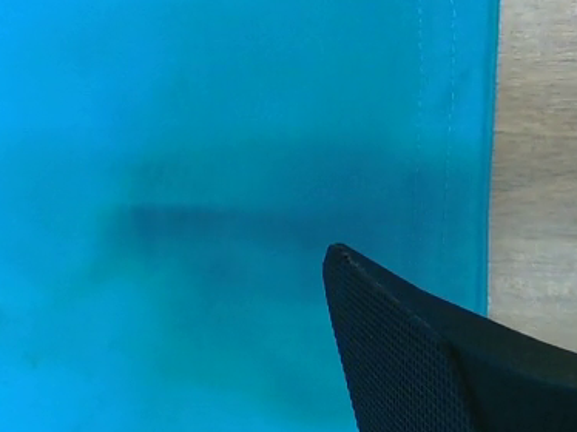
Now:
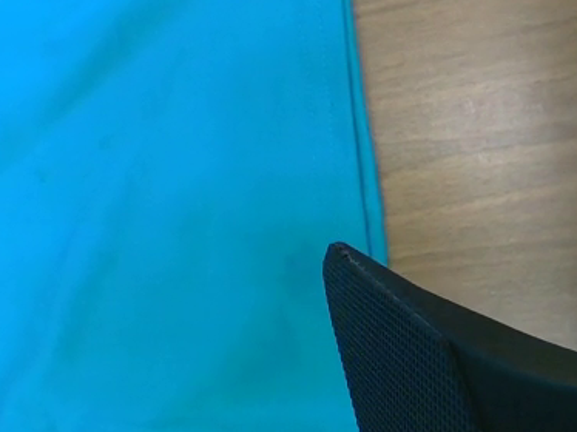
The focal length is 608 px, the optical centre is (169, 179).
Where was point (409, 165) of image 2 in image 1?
[573, 173]
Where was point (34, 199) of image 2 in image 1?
[4, 131]
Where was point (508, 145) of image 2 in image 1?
out of view
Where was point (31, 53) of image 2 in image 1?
out of view
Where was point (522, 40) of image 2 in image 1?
out of view
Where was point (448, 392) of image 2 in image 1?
on the gripper
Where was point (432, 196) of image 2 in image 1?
out of view
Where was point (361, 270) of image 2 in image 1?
on the gripper
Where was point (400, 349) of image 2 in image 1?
on the gripper
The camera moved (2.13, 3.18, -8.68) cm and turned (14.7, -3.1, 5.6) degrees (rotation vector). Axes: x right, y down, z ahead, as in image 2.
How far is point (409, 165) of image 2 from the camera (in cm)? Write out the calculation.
Same point in image 1: (573, 173)
Lens distortion: too large to triangulate
Depth: about 23.2 cm
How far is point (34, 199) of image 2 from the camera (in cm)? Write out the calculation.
Same point in image 1: (4, 131)
Lens distortion: small
Without the rotation = (4, 131) rotated by (-14.7, 3.1, -5.6) degrees = (40, 303)
Parallax in y = 303 - 199 = 104 px
Pixels from centre = 303 - 179 = 124 px
Depth = (focal length * move down - pixels from centre * move ahead) / parallax = (608 * 3.18 - 124 * (-8.68)) / 104 = (1933.44 - (-1076.32)) / 104 = 3009.76 / 104 = 28.9 cm
